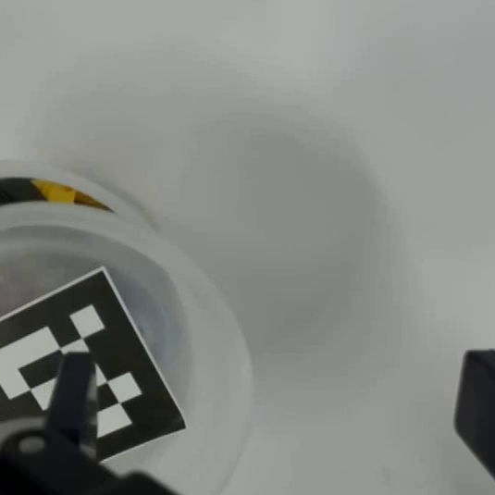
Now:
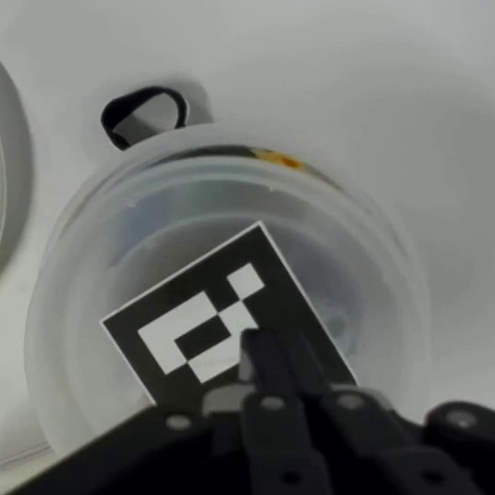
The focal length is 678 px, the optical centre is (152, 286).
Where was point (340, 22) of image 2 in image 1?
[56, 123]
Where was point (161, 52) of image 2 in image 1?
out of view
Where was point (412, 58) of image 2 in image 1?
[121, 156]
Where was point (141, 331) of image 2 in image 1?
moved
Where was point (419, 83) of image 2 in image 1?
[130, 178]
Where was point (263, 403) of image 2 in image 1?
on the gripper
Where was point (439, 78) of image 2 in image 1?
[146, 173]
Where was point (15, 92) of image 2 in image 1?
out of view
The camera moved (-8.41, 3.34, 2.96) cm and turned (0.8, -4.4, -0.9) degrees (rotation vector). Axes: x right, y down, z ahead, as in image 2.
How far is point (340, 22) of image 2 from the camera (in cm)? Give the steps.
In image 1: (56, 123)
Lens distortion: small
Corrected for the turn = (56, 123) rotated by (-0.8, 4.4, 0.9) degrees = (111, 133)
Disparity in x = 111 - 340 = -229 px
Pixels from centre = 111 - 152 = -41 px
Depth = (focal length * move right - pixels from centre * move ahead) / disparity = (678 * (-8.41) - (-41) * 2.96) / (-229) = (-5701.98 - (-121.36)) / (-229) = -5580.62 / (-229) = 24.4 cm
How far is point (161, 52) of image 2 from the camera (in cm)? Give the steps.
In image 1: out of view, so can't triangulate
Depth by eye ≈ 26.0 cm
